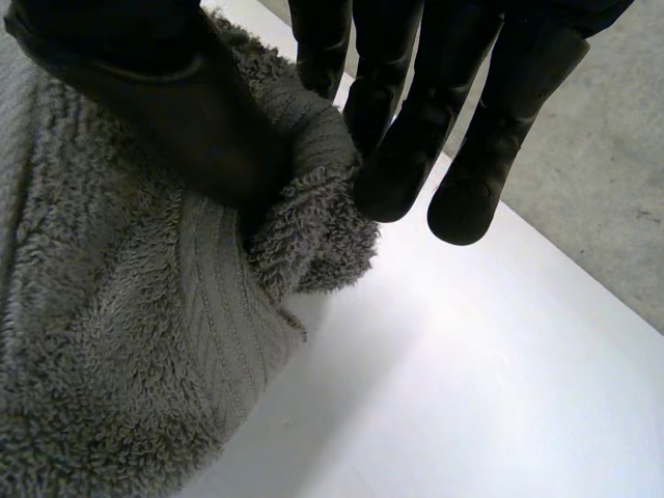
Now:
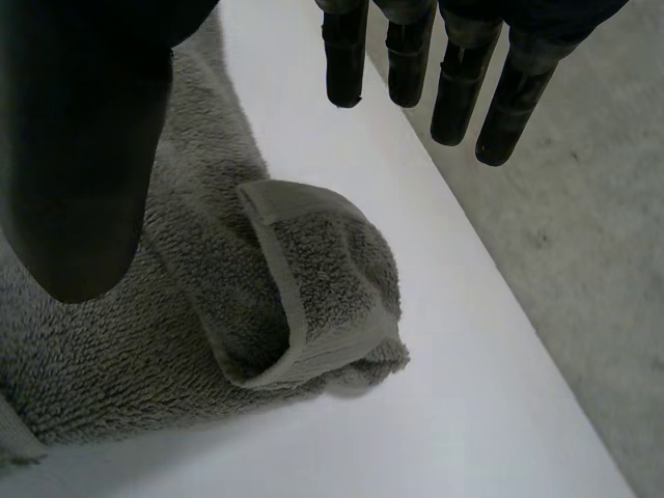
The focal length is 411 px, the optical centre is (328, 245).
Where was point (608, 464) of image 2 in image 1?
[627, 313]
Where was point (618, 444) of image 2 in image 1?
[631, 294]
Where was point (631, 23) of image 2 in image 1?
out of view
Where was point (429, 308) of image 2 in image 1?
[432, 233]
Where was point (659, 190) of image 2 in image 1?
[594, 62]
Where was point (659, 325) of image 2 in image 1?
[632, 179]
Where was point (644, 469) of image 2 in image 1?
[658, 306]
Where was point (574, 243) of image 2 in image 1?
[537, 135]
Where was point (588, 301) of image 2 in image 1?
[567, 181]
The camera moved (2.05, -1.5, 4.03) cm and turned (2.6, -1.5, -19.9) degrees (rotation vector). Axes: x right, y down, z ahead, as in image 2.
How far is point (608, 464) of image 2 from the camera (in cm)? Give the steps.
In image 1: (627, 313)
Lens distortion: small
Without the rotation = (627, 313) rotated by (-2.6, 1.5, 19.9) degrees = (602, 437)
Shift in y = 437 - 464 = -27 px
Pixels from centre = 437 - 245 = 192 px
Depth = (focal length * move down - pixels from centre * move ahead) / shift = (411 * (-1.5) - 192 * 4.03) / (-27) = (-616.5 - 773.76) / (-27) = -1390.26 / (-27) = 51.5 cm
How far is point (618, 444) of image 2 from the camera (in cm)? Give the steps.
In image 1: (631, 294)
Lens distortion: small
Without the rotation = (631, 294) rotated by (-2.6, 1.5, 19.9) degrees = (612, 419)
Shift in y = 419 - 444 = -25 px
Pixels from centre = 419 - 245 = 174 px
Depth = (focal length * move down - pixels from centre * move ahead) / shift = (411 * (-1.5) - 174 * 4.03) / (-25) = (-616.5 - 701.22) / (-25) = -1317.72 / (-25) = 52.7 cm
